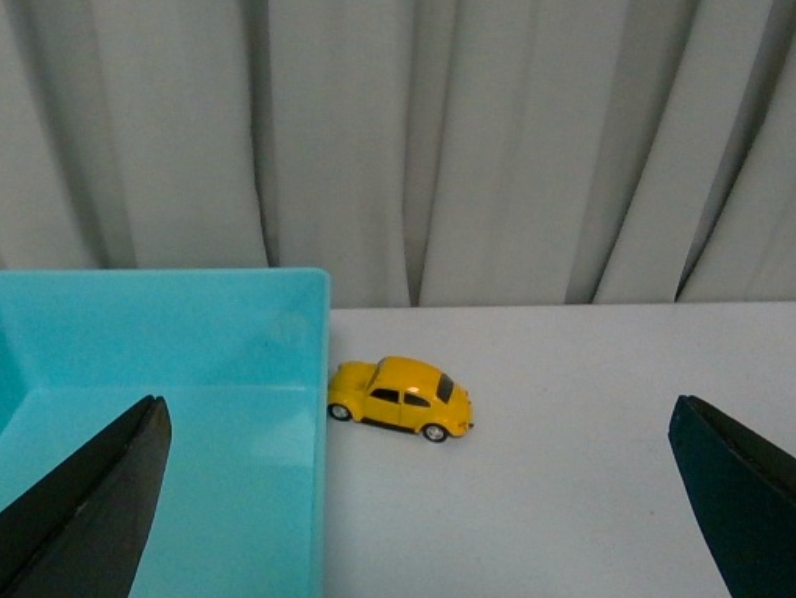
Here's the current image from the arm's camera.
Q1. How far forward is the yellow beetle toy located at <401, 398>, measured from the fingertips along where the gripper points?
A1. 248 millimeters.

